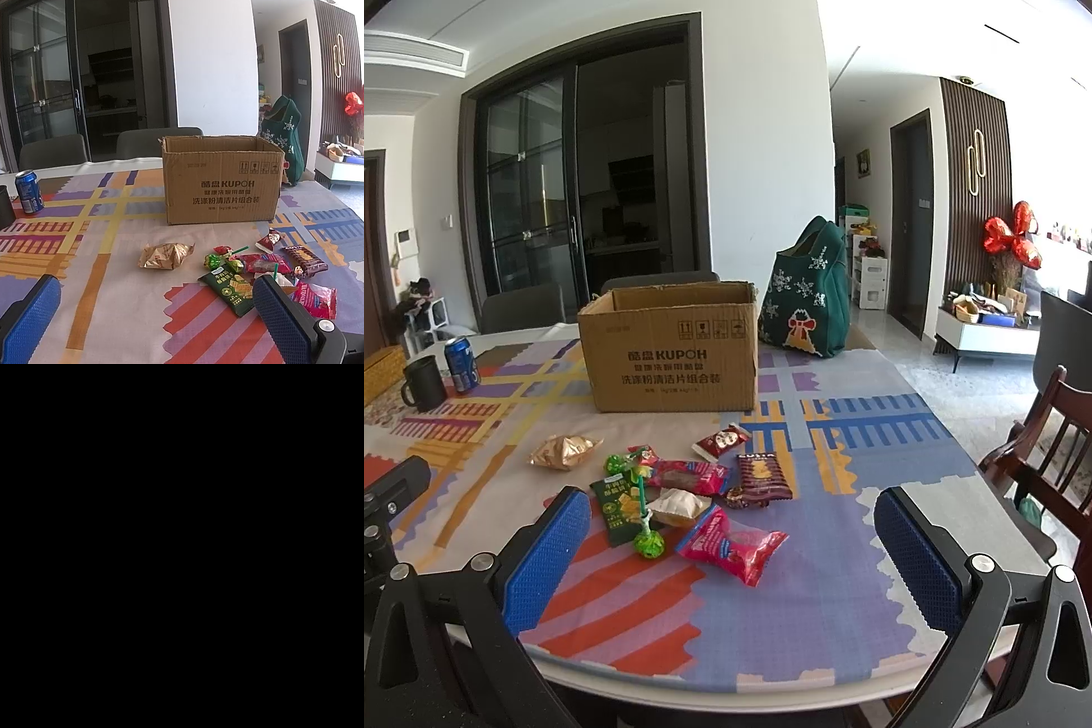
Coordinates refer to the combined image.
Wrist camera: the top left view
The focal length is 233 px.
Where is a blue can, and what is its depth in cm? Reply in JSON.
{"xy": [28, 192], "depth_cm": 53.5}
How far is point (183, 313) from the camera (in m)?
0.281
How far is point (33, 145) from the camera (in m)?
1.037
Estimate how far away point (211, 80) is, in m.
1.397
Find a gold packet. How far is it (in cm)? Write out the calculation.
Position in the image: (165, 255)
Edges: (140, 256), (188, 256)
Apparent size = 188 - 140 = 48 px
Real size ~ 7.5 cm
Distance = focal length * real size / apparent size = 233 * 7.5 / 48 = 36.4 cm
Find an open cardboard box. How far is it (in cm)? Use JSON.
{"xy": [222, 190], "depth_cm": 42.2}
